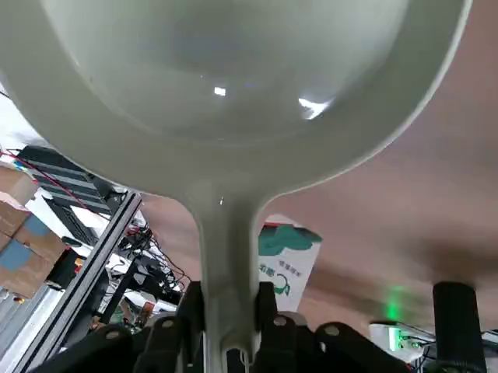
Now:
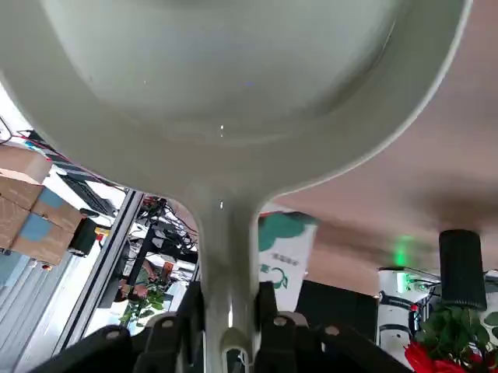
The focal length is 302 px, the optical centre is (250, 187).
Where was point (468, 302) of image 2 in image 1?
[466, 364]
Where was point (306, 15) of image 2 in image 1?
[295, 19]
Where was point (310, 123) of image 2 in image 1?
[294, 132]
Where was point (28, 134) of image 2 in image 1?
[17, 152]
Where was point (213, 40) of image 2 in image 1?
[197, 37]
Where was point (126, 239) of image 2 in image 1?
[104, 270]
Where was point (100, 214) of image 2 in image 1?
[83, 244]
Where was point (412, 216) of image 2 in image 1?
[404, 264]
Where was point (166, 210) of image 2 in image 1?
[151, 243]
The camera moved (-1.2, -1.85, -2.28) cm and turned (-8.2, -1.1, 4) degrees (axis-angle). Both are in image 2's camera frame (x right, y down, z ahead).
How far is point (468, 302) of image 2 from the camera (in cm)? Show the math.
In image 1: (466, 364)
Lens distortion: small
Corrected for the turn = (466, 364) rotated by (8.2, 1.1, -4) degrees = (470, 298)
Shift in y = 298 − 302 = -4 px, too small to triangulate
Depth ≈ 75.2 cm
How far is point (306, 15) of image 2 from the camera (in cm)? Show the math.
In image 1: (295, 19)
Lens distortion: small
Corrected for the turn = (295, 19) rotated by (8.2, 1.1, -4) degrees = (291, -47)
Shift in y = -47 − 15 = -62 px
Pixels from centre = -47 − 187 = -234 px
Depth = (focal length × move down − pixels from centre × move ahead) ÷ shift = (302 × (-1.85) − (-234) × (-2.28)) ÷ (-62) = (-558.7 − 533.52) ÷ (-62) = -1092.22 ÷ (-62) = 17.6 cm
